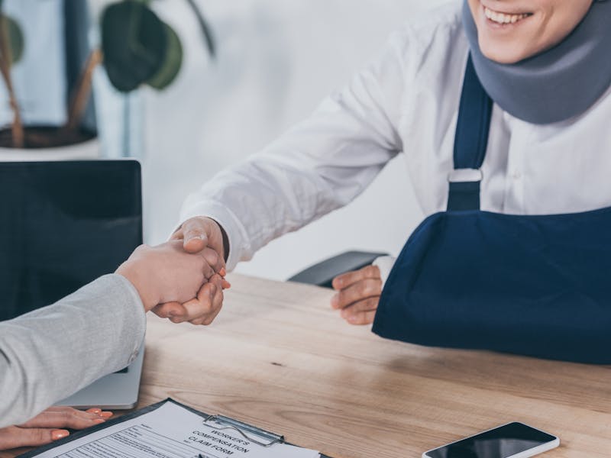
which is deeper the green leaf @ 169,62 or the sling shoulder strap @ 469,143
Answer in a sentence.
My answer is the green leaf.
